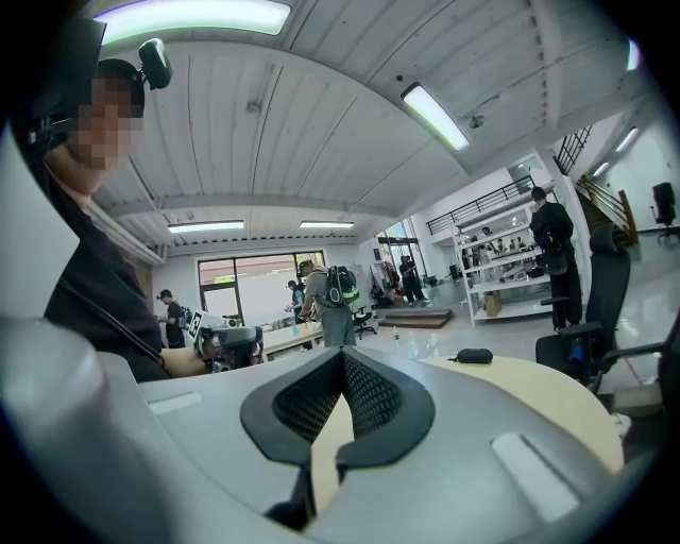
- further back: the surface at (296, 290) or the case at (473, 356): The surface at (296, 290).
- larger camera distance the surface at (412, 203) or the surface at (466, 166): The surface at (412, 203).
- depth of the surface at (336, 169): 2.2 m.
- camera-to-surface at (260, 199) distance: 2.3 m.
